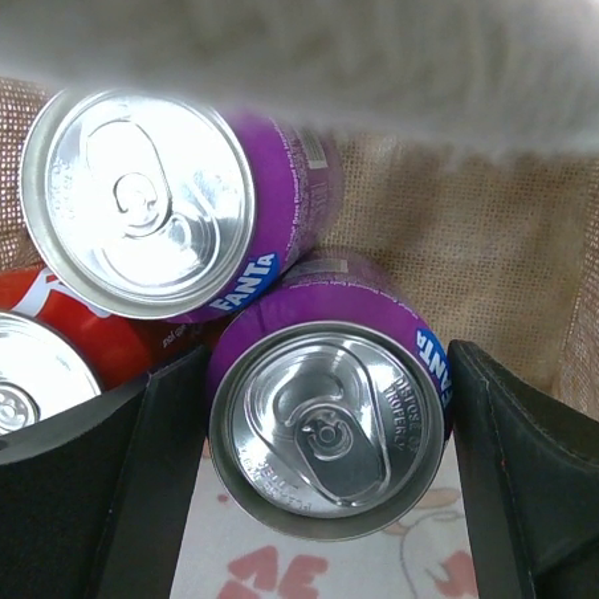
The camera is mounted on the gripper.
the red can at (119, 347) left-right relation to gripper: left
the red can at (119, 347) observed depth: 0.134 m
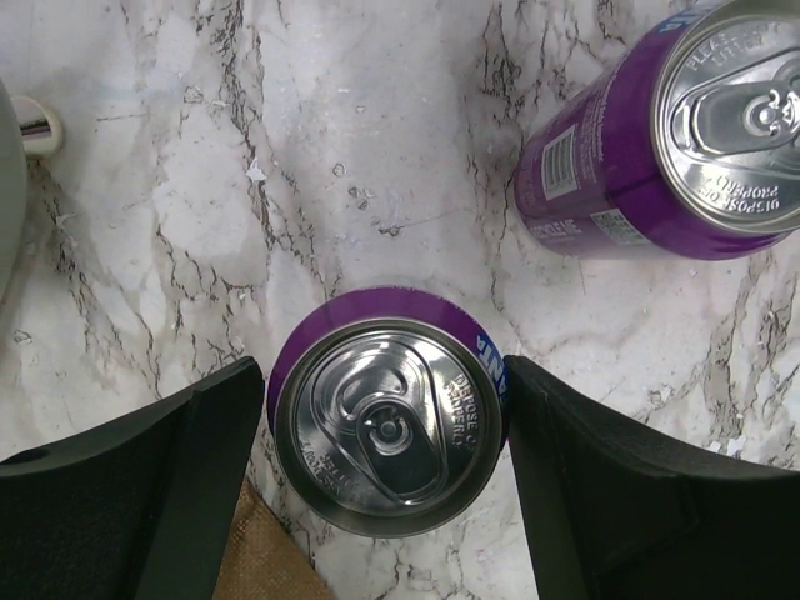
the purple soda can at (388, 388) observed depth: 0.114 m
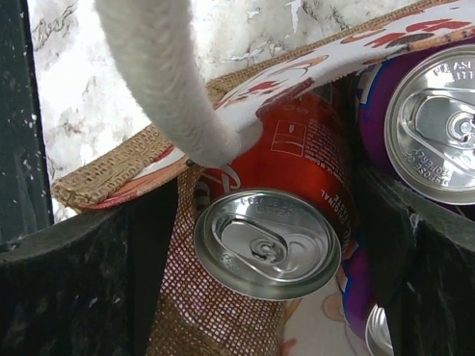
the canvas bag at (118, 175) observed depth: 0.104 m
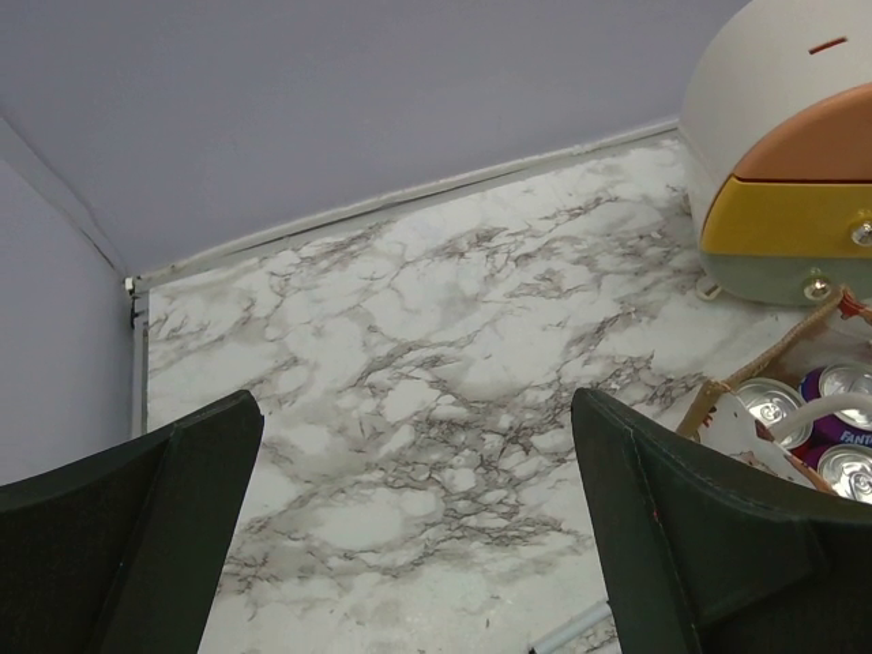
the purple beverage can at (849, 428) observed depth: 0.360 m
